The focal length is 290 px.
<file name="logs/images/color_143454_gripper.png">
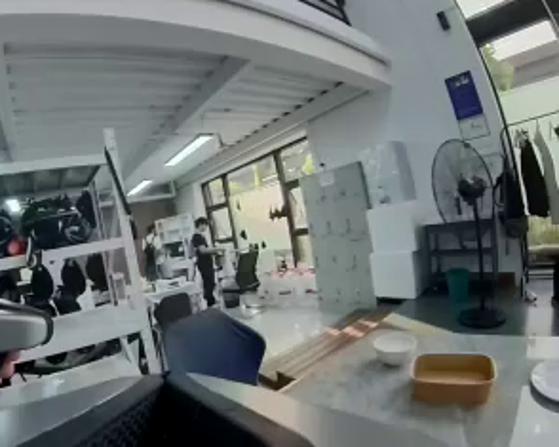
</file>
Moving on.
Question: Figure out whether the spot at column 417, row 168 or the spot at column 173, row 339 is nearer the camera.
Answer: The spot at column 173, row 339

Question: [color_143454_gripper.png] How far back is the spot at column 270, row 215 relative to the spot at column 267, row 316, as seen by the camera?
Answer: 123 centimeters

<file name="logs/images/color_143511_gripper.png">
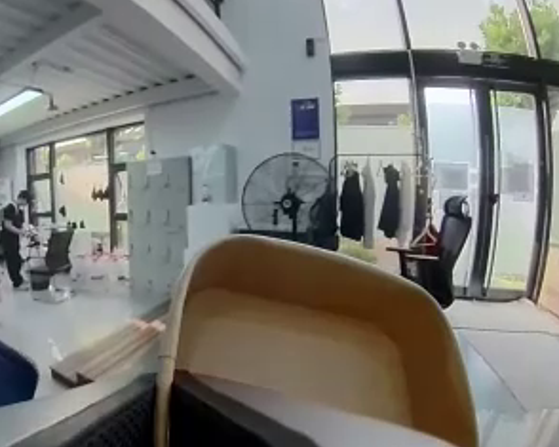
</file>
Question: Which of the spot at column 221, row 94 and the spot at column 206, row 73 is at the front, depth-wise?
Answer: The spot at column 206, row 73

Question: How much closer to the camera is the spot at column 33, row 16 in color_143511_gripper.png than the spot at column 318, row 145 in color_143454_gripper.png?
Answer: 293 centimeters

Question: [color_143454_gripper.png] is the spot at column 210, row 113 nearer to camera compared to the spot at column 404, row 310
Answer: Nope

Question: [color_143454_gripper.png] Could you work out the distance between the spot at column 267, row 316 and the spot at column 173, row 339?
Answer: 328 centimeters

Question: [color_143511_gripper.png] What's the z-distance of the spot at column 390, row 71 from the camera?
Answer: 323 centimeters

